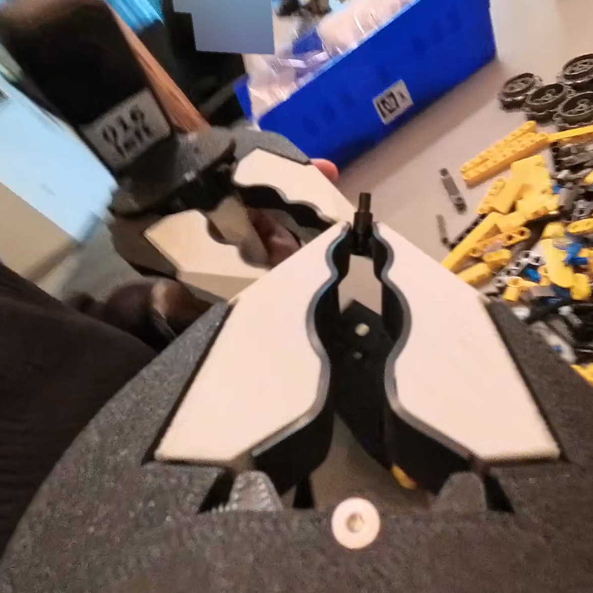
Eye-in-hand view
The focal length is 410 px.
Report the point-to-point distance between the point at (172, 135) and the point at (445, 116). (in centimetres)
Around 29.1 cm.
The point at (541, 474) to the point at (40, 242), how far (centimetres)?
It's about 454.9 cm.
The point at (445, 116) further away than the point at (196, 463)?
Yes
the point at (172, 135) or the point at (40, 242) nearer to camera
Pretty sure it's the point at (172, 135).
